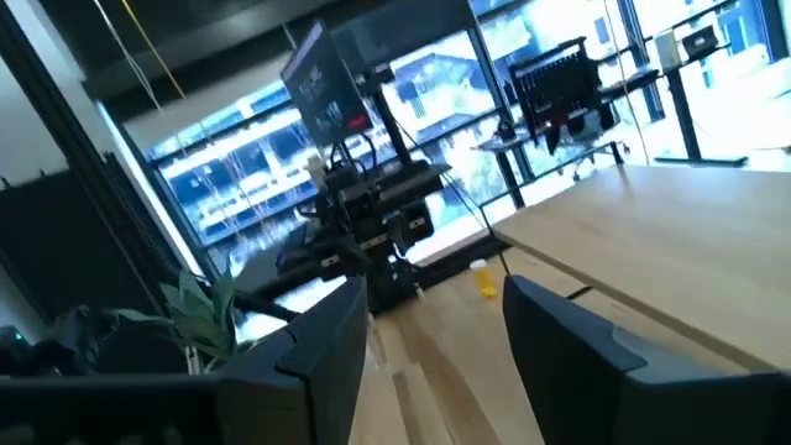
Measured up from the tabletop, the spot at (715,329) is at 0.00 m.
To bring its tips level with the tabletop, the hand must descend 0.12 m.
